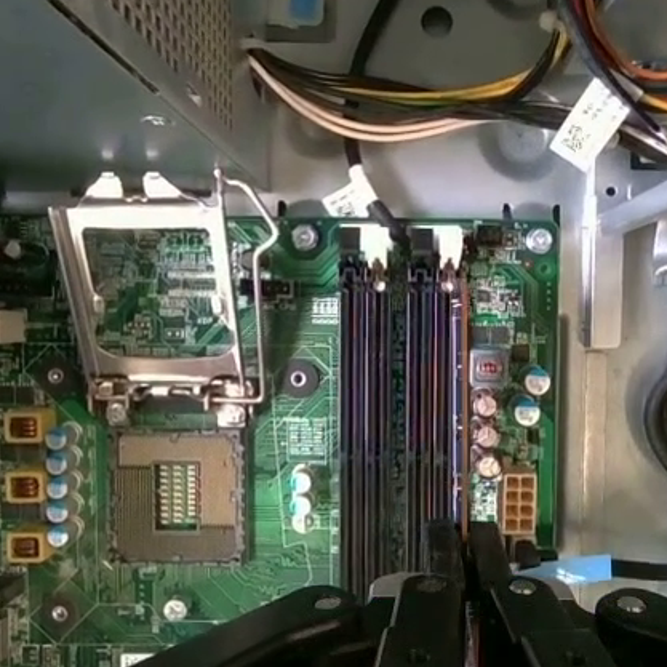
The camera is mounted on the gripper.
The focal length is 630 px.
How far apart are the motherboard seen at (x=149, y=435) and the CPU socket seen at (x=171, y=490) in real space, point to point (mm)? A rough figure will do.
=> 18 mm
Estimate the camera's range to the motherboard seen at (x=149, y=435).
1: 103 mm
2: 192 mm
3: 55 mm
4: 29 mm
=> 2
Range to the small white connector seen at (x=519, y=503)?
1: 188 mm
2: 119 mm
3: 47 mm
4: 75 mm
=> 1
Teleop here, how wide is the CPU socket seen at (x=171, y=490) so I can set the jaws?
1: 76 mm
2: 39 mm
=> 2
